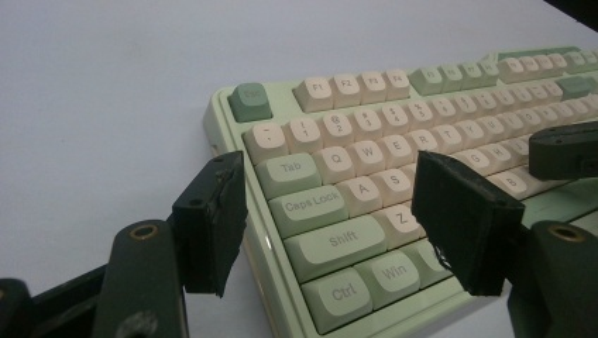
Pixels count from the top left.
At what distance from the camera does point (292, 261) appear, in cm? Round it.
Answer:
It's 12 centimetres away.
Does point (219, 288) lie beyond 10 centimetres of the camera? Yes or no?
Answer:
no
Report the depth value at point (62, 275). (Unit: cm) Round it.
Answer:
It's 12 centimetres away.
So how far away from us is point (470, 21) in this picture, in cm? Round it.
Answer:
Maybe 38 centimetres.
